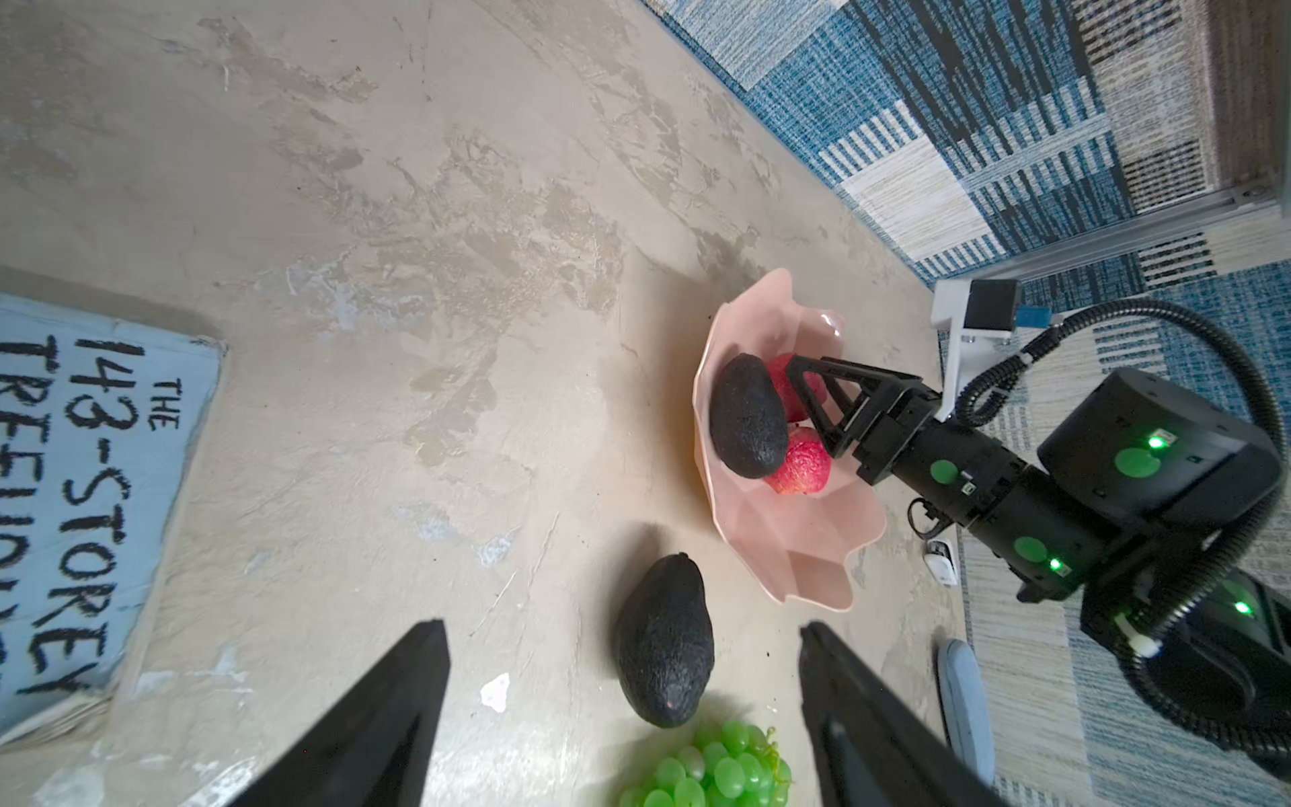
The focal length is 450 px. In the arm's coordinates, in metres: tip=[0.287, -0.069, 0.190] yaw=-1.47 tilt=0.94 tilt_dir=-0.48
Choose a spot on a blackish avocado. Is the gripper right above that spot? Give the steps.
Blackish avocado: pixel (666, 626)
Where the gripper would land: (405, 579)
Error right in the picture ~ 0.136 m
Error up in the picture ~ -0.029 m
Picture right, in the arm's axes = (cos(yaw), sin(yaw)) = (cos(-1.47), sin(-1.47)) = (0.101, -0.995)
Picture up, in the arm's axes = (-sin(yaw), cos(yaw)) = (0.995, 0.101)
Move = error right * picture right + error up * picture up = 0.136 * (0.101, -0.995) + (-0.029) * (0.995, 0.101) = (-0.015, -0.138) m
Target = tip + move = (0.287, -0.069) + (-0.015, -0.138) = (0.272, -0.207) m
Length of the move = sqrt((-0.015)**2 + (-0.138)**2) = 0.139 m
Lined up (within 0.02 m)? 0.139 >= 0.02, so no
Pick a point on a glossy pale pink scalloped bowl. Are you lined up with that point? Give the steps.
Glossy pale pink scalloped bowl: pixel (791, 536)
Where the gripper would land: (405, 579)
Error right in the picture ~ 0.302 m
Error up in the picture ~ 0.016 m
Picture right, in the arm's axes = (cos(yaw), sin(yaw)) = (cos(-1.47), sin(-1.47)) = (0.101, -0.995)
Picture up, in the arm's axes = (-sin(yaw), cos(yaw)) = (0.995, 0.101)
Move = error right * picture right + error up * picture up = 0.302 * (0.101, -0.995) + 0.016 * (0.995, 0.101) = (0.046, -0.299) m
Target = tip + move = (0.287, -0.069) + (0.046, -0.299) = (0.333, -0.368) m
Length of the move = sqrt(0.046**2 + (-0.299)**2) = 0.303 m
Lined up (within 0.02 m)? 0.303 >= 0.02, so no
